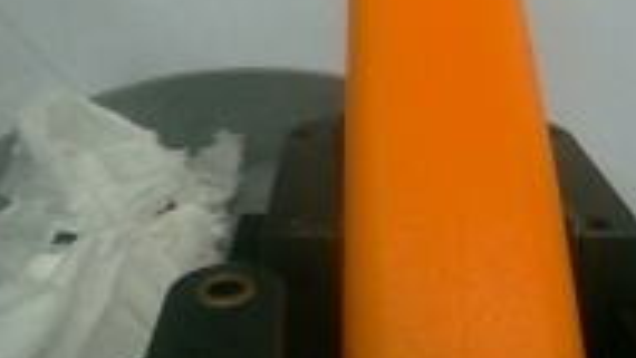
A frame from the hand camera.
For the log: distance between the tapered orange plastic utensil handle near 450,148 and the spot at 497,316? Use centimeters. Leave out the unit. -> 1.9
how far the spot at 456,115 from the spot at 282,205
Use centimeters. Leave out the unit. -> 2.3
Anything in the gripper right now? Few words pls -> a long orange bar, apparently a handle
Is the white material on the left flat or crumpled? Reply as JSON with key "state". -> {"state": "crumpled"}
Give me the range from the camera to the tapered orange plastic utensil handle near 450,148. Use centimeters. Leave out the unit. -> 8.0
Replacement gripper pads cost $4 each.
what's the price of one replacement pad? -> $4
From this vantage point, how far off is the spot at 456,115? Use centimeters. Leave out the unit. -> 8.2
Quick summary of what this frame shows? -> A close wrist-camera view of a smooth orange bar running up the frame between dark gripper parts, with crumpled white paper or cloth and a rounded grey object behind it against a pale background.
